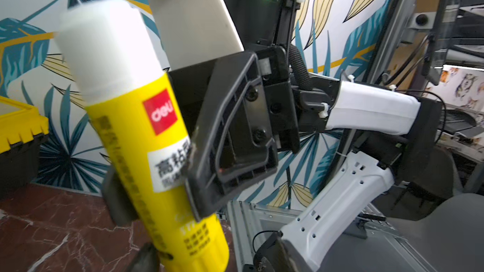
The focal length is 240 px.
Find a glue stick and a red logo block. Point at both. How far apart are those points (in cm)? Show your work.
Glue stick: at (103, 40), depth ≈ 5.7 cm
Red logo block: at (159, 105), depth ≈ 6.5 cm
Offset across the image ≈ 1.9 cm
Depth offset = 6.5 - 5.7 = 0.8 cm
Distance = √(offset across the image² + depth offset²) = √(1.9² + 0.8²) = 2.1 cm
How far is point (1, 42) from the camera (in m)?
0.557
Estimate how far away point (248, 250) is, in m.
0.566
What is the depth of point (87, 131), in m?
0.631
